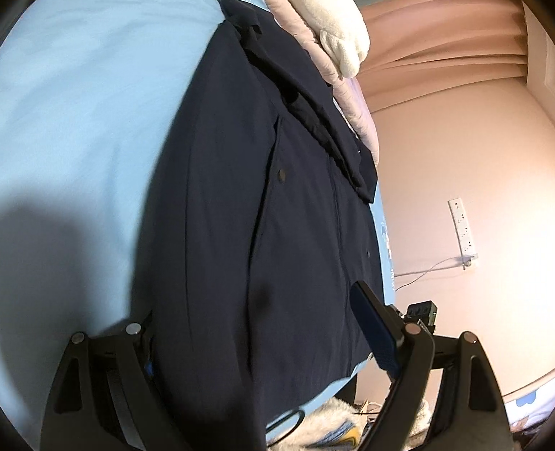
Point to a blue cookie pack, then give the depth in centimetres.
Not in view
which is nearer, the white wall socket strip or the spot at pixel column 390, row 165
white wall socket strip
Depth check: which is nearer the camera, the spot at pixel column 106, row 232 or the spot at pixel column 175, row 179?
spot at pixel column 106, row 232
